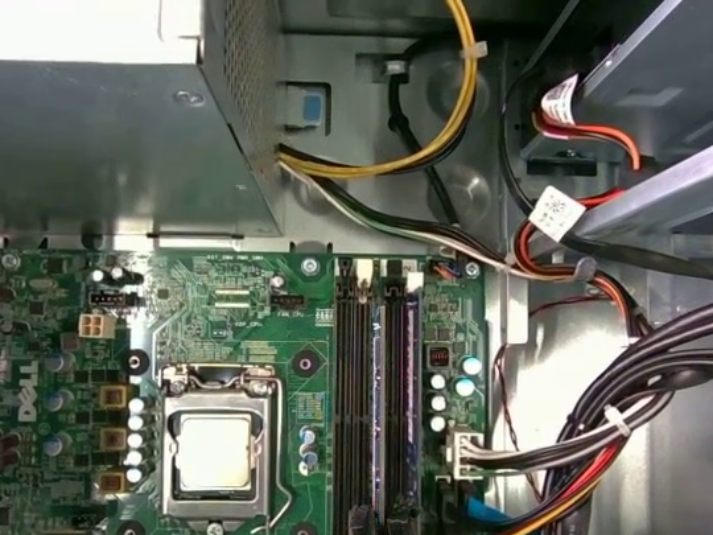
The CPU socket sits 23 cm from the camera.
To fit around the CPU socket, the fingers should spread 5 cm.
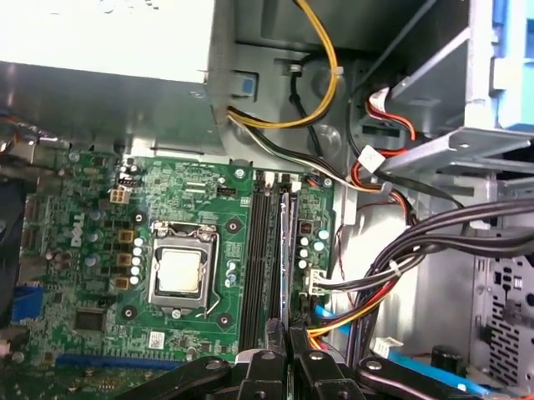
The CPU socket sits 26 cm from the camera.
